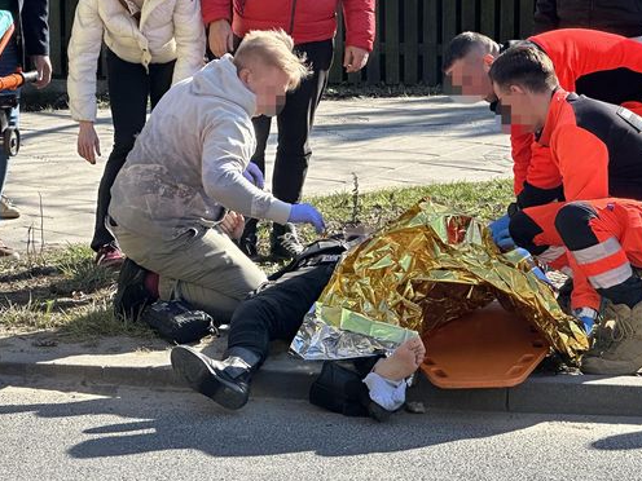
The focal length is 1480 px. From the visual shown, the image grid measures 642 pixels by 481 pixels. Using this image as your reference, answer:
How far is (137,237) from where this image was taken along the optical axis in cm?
619

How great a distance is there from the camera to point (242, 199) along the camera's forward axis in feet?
18.8

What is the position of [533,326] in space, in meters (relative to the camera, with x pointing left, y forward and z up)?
(-0.80, 5.54, -0.32)

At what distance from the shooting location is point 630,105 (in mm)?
6505

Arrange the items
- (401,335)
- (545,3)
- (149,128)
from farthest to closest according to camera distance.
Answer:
(545,3) > (149,128) > (401,335)

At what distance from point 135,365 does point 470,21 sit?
29.7ft

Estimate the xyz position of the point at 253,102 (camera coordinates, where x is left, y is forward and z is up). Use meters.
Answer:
(0.27, 5.94, 0.55)

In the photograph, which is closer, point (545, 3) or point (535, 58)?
point (535, 58)

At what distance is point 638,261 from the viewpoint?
5654 millimetres

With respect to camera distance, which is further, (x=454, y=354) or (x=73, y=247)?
(x=73, y=247)

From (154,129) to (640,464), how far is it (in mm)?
2494

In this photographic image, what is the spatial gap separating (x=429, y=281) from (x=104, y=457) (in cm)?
138

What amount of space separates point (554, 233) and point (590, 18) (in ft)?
5.20

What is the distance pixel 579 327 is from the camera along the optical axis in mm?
5458

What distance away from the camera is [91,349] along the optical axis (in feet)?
19.4

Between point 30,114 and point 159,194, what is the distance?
21.6 ft

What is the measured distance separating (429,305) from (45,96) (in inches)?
313

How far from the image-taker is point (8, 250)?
7360 millimetres

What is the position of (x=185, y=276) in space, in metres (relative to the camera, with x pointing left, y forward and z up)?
(0.57, 6.20, -0.15)

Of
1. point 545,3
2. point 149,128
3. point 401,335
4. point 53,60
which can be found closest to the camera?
point 401,335

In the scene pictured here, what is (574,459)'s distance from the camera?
4861mm

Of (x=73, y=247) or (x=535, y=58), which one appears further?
(x=73, y=247)

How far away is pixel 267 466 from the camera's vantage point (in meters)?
4.77
